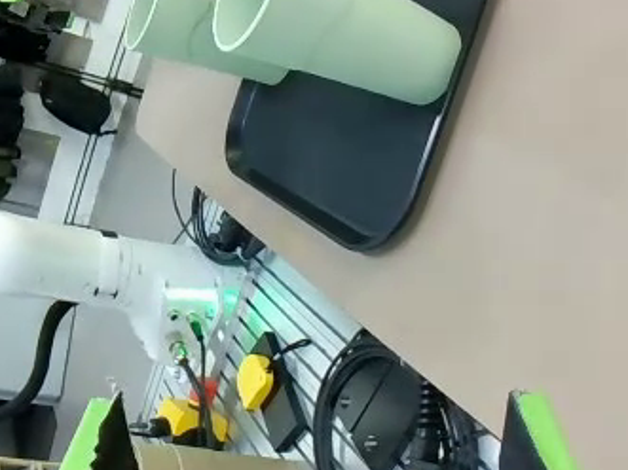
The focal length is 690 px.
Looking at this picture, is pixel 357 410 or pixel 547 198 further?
pixel 357 410

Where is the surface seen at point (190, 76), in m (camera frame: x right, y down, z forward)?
(-0.169, -0.217, 0.918)

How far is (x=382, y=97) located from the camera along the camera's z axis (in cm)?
53.8

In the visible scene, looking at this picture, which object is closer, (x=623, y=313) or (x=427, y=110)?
(x=623, y=313)

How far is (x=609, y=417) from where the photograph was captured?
32.2 cm

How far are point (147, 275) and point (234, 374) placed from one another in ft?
0.612

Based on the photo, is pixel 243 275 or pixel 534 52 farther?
pixel 243 275

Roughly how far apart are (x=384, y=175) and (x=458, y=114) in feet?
0.261

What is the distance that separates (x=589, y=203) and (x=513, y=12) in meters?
0.152

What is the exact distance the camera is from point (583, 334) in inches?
13.68

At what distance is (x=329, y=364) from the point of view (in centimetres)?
77.5

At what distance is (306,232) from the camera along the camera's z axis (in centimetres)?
59.6

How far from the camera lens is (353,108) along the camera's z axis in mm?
570

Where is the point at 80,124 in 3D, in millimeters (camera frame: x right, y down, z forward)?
(-1402, -664, 3943)

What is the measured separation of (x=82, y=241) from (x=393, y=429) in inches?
20.13

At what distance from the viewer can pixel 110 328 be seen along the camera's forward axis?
12.439ft

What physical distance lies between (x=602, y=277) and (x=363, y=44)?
0.205 meters

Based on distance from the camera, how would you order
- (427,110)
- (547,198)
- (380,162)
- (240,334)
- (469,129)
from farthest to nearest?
(240,334)
(380,162)
(427,110)
(469,129)
(547,198)

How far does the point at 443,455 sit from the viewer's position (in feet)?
1.936

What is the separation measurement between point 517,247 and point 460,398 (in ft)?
0.326

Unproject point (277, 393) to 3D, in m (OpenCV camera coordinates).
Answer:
(-0.044, 0.197, 0.839)

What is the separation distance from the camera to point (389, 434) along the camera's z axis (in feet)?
2.155

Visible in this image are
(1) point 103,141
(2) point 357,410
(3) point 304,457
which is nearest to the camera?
(2) point 357,410
